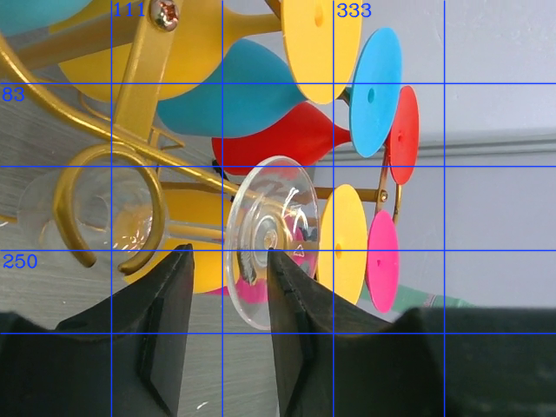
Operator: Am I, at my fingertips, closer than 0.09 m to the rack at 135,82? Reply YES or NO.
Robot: YES.
